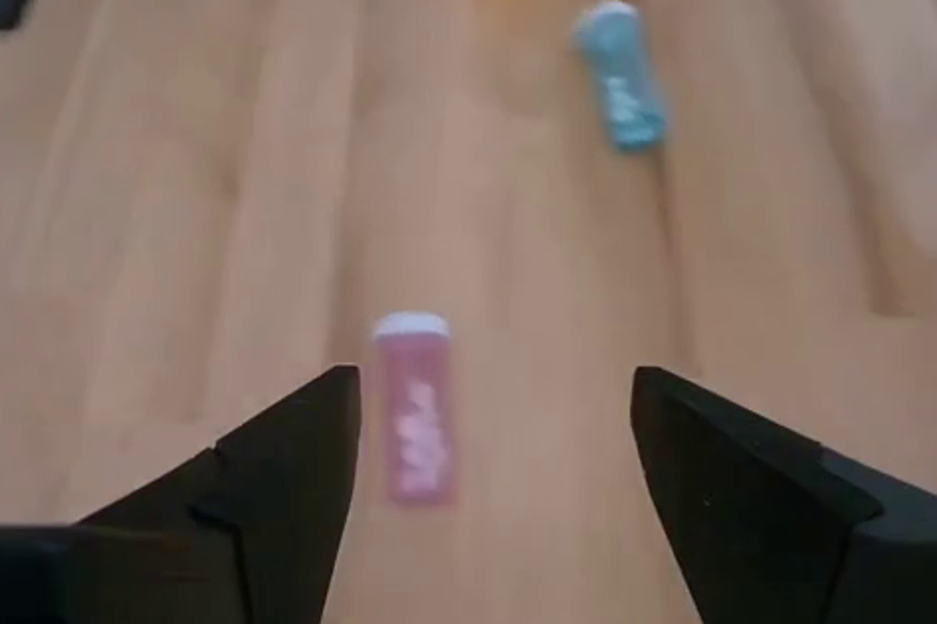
(1) If a laser pointer's dot moved from the teal vial at (621, 74) to the small pink plastic vial at (413, 411) on a screen displaying this picture, would it travel left or right?
Solution: Left
(2) If a tag for the gripper must sit beside it facing the teal vial at (621, 74), should it go on the gripper's right or left side?
Solution: Right
(3) Suppose the image is a map with north at the bottom. Is the teal vial at (621, 74) north of the small pink plastic vial at (413, 411)?
Solution: No
